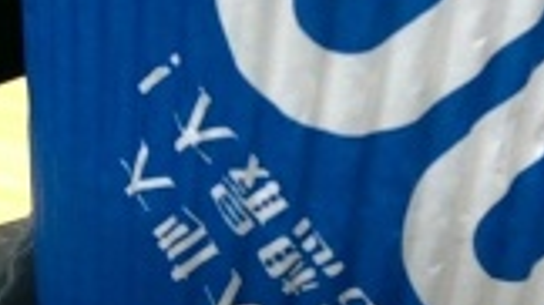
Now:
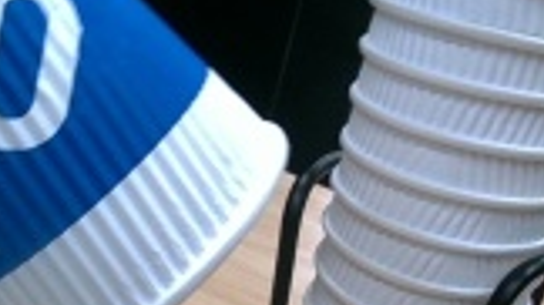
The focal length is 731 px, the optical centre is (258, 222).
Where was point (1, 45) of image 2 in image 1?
moved
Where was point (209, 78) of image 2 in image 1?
moved
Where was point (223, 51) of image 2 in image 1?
hidden
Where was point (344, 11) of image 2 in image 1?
out of view
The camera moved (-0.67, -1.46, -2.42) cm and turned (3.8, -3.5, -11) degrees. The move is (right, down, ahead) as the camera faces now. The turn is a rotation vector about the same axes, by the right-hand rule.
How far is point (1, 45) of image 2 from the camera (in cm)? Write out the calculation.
Same point in image 1: it moved, so can't triangulate
Depth by eye ≈ 11.9 cm
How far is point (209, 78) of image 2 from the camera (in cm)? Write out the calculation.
Same point in image 1: it moved, so can't triangulate
Depth by eye ≈ 14.6 cm
